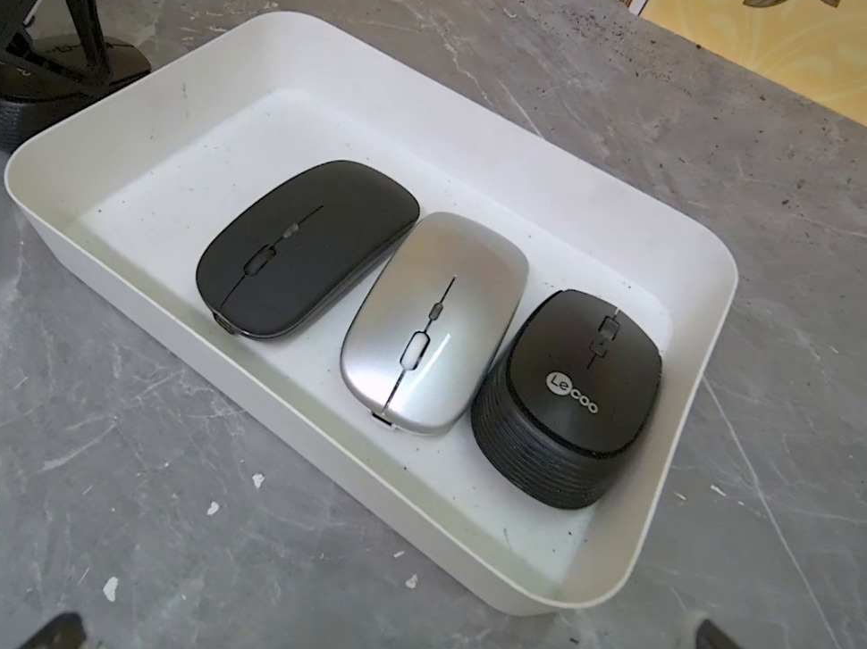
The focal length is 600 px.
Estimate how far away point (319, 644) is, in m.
0.193
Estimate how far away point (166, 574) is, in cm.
19.8
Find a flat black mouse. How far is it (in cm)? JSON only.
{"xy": [306, 247], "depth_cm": 26.9}
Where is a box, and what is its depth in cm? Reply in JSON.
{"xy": [29, 173], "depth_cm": 25.8}
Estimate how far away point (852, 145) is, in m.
0.416
